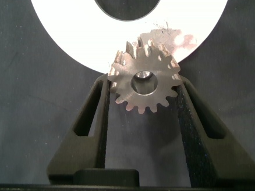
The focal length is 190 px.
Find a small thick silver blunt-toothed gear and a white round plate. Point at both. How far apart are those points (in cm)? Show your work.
Small thick silver blunt-toothed gear: at (144, 80), depth ~ 12.1 cm
White round plate: at (67, 23), depth ~ 13.9 cm
Difference across the image ~ 7.0 cm
Depth difference = 13.9 - 12.1 = 1.8 cm
Straight-line distance = sqrt(difference across the image**2 + depth difference**2) = sqrt(7.0**2 + 1.8**2) = 7.2 cm
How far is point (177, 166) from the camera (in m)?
0.210
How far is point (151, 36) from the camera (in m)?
0.140
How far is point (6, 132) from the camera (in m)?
0.196
